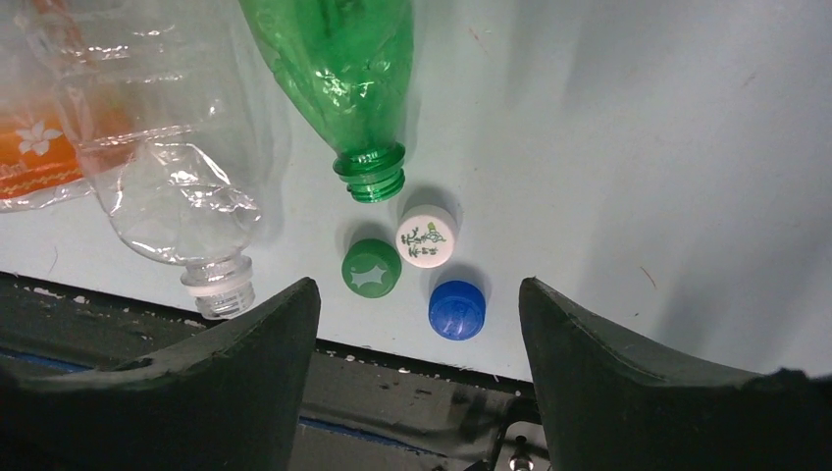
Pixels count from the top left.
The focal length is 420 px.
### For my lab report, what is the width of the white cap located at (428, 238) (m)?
0.029 metres.

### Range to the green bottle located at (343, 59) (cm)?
15.5 centimetres.

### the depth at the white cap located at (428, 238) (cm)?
20.5 centimetres.

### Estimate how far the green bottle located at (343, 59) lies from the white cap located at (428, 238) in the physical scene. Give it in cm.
8.9 centimetres.

